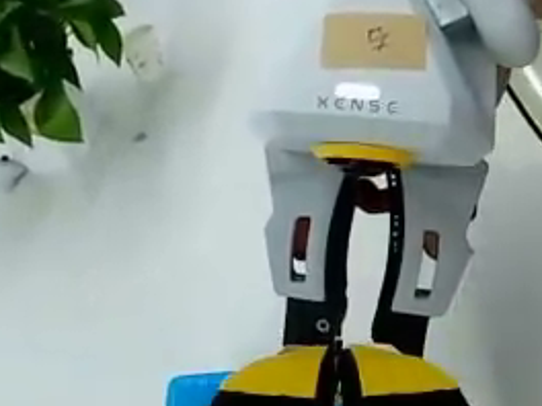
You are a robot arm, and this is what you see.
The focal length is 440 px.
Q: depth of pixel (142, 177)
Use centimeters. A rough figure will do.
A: 52 cm
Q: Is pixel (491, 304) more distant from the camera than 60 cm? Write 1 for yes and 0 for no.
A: 0
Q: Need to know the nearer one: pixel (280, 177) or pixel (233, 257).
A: pixel (280, 177)
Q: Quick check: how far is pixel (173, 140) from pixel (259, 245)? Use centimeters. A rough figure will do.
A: 22 cm
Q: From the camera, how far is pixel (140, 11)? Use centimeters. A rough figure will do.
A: 100 cm
